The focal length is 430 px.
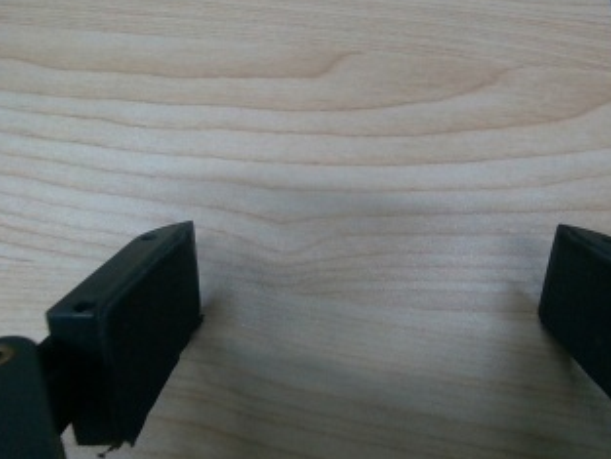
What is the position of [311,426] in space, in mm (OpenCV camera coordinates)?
(1, 42, 90)

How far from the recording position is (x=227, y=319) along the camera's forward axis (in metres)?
0.102

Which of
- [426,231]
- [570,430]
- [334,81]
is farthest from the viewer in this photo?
[334,81]

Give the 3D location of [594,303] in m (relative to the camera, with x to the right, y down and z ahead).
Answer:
(0.052, 0.013, 0.073)

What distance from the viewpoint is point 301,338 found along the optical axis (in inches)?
3.90

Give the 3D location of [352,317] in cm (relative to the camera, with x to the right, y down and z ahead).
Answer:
(1.1, 2.1, 10.1)

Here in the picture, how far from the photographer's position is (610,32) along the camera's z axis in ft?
0.463

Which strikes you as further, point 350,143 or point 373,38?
point 373,38

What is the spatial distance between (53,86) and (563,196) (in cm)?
15.9

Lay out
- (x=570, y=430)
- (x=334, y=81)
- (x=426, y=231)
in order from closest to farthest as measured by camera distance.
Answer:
(x=570, y=430), (x=426, y=231), (x=334, y=81)

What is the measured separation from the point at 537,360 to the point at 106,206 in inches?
4.56

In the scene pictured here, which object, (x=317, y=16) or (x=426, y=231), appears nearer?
(x=426, y=231)

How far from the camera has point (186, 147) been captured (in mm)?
126

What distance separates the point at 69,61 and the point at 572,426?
0.584 feet

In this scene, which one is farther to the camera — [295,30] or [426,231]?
[295,30]

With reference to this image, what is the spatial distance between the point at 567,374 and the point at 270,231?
78 millimetres

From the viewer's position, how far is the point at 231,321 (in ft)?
0.334

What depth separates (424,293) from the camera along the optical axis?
10.2 cm

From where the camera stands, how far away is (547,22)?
14.5cm

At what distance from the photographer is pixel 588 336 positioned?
0.246 feet

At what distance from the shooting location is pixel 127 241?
11.3cm

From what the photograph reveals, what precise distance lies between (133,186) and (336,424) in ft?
0.271

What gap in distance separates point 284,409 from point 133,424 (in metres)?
0.034
